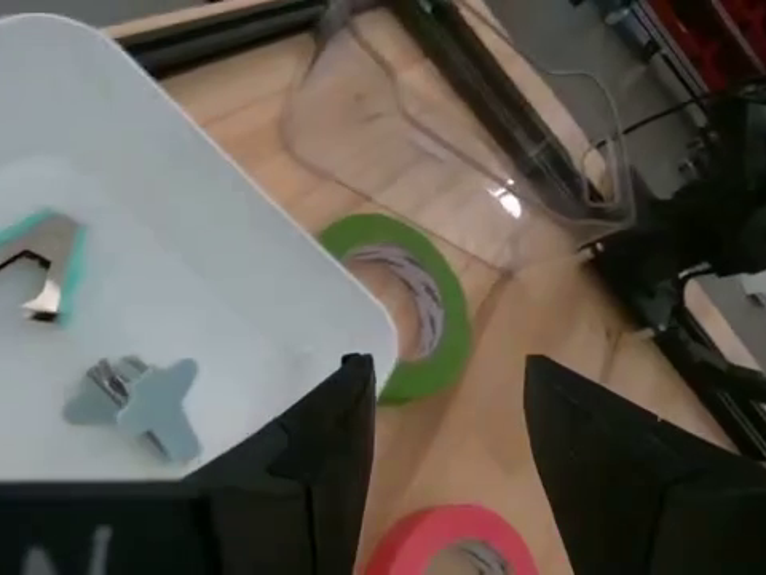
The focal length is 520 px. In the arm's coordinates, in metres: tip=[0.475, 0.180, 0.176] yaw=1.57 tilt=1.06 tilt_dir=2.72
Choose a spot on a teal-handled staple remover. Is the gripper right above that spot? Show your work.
Teal-handled staple remover: pixel (48, 238)
Going straight down, the gripper lands at: (200, 506)
Offset right in the picture ~ -0.093 m
Offset up in the picture ~ 0.096 m
Picture right, in the arm's axes = (cos(yaw), sin(yaw)) = (cos(1.57), sin(1.57)) = (0.001, 1.000)
Picture up, in the arm's axes = (-sin(yaw), cos(yaw)) = (-1.000, 0.001)
Move = offset right * picture right + offset up * picture up = -0.093 * (0.001, 1.000) + 0.096 * (-1.000, 0.001) = (-0.096, -0.093) m
New position = tip + move = (0.475, 0.180) + (-0.096, -0.093) = (0.379, 0.087) m
Distance to move = sqrt((-0.096)**2 + (-0.093)**2) = 0.134 m
Lined up (within 0.02 m)? 0.134 >= 0.02, so no
